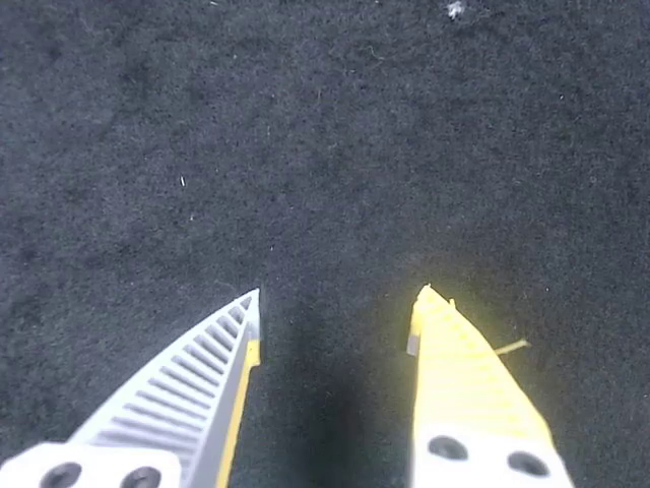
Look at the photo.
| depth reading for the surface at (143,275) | 15.2 cm. |
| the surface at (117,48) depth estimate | 15.7 cm. |
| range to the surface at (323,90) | 16.8 cm. |
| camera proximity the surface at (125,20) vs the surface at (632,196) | The surface at (125,20). |
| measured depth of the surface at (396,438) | 16.3 cm. |
